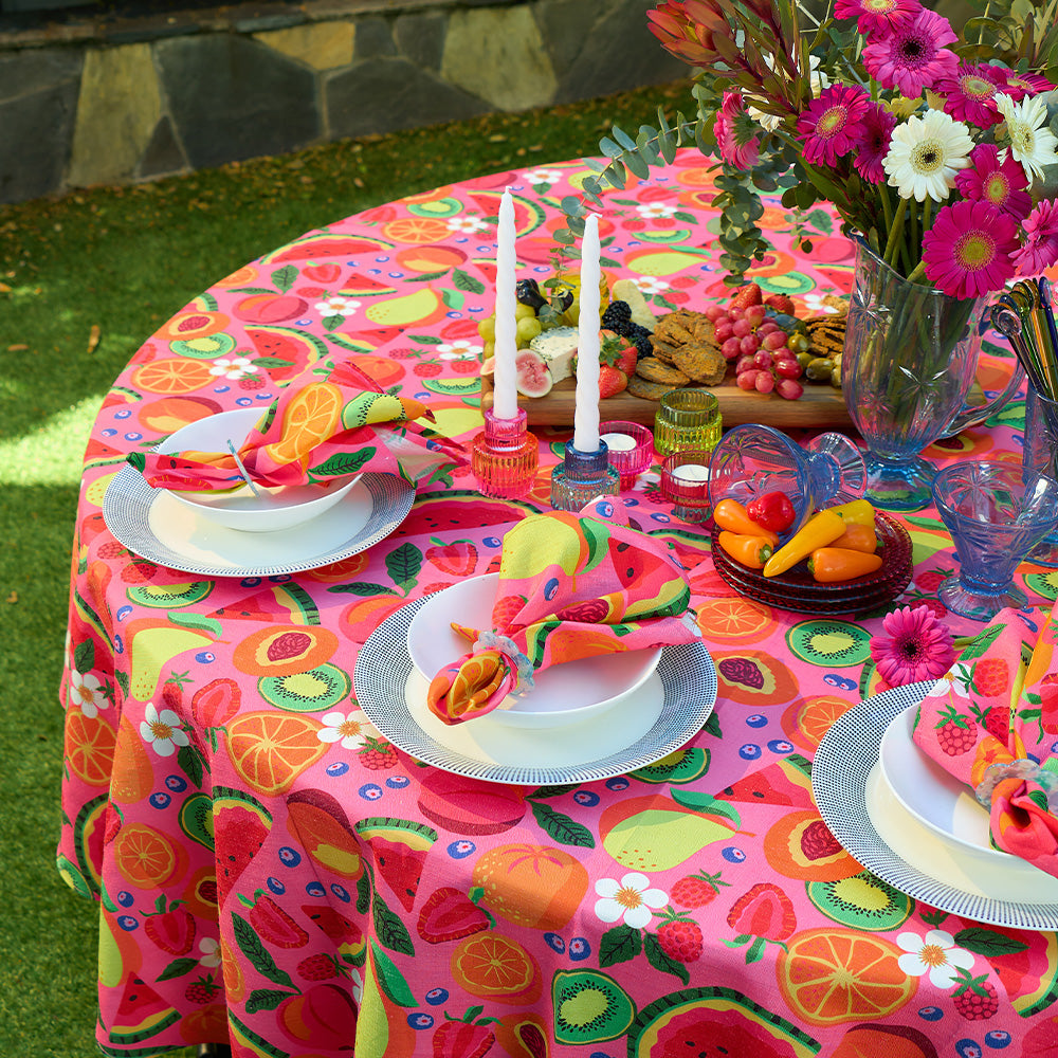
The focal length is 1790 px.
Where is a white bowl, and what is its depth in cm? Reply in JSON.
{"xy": [551, 683], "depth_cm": 138.6}
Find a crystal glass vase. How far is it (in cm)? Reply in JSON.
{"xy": [909, 376], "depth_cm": 159.8}
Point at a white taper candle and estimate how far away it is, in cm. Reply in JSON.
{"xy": [588, 344], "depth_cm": 154.6}
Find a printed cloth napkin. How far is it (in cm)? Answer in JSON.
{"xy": [315, 440], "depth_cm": 158.0}
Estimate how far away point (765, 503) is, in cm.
153.7
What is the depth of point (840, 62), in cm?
153.7
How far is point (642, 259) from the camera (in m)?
2.128
